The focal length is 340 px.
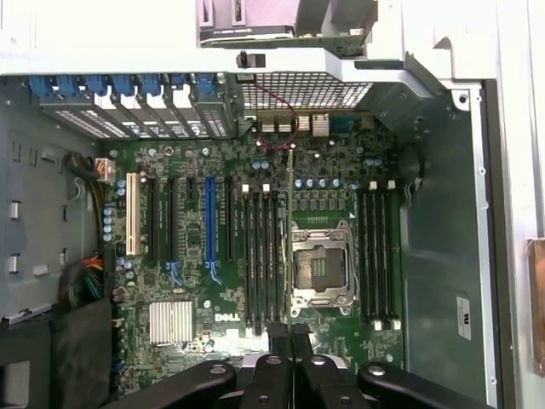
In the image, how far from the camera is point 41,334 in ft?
0.771

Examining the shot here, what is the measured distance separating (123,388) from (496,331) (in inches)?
13.71

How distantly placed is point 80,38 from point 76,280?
283mm

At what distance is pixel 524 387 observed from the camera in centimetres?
38.8

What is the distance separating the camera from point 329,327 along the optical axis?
36.2 centimetres

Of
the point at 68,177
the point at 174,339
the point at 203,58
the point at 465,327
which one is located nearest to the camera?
the point at 203,58

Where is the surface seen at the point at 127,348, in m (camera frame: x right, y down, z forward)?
(-0.153, 0.149, 0.353)

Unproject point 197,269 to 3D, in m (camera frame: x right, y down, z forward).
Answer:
(-0.080, 0.066, 0.361)

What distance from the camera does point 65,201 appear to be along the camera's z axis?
12.01 inches

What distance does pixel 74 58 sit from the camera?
21.8 cm

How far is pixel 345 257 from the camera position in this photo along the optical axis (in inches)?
14.29

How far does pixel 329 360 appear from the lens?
0.102 m

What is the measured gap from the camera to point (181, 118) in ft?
0.979

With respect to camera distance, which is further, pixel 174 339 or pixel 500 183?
pixel 174 339

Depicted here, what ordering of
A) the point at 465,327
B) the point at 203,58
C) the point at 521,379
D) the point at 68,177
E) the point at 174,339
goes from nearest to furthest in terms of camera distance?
the point at 203,58
the point at 465,327
the point at 68,177
the point at 174,339
the point at 521,379

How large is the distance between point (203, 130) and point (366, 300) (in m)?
0.248

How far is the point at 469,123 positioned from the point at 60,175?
0.334 metres

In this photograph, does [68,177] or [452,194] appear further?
[68,177]

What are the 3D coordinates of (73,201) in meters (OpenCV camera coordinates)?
(-0.189, -0.007, 0.317)

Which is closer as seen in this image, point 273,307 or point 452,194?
point 452,194

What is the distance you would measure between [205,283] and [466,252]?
24.8 cm

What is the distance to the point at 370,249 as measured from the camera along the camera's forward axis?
36.6 centimetres

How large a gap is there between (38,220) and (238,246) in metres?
0.183
